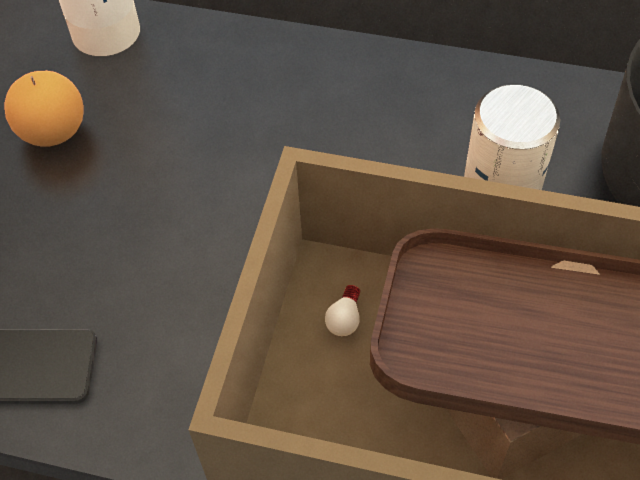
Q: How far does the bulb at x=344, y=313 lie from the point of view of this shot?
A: 0.80m
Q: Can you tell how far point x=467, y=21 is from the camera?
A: 1.30m
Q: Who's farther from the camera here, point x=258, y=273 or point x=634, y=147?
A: Point x=634, y=147
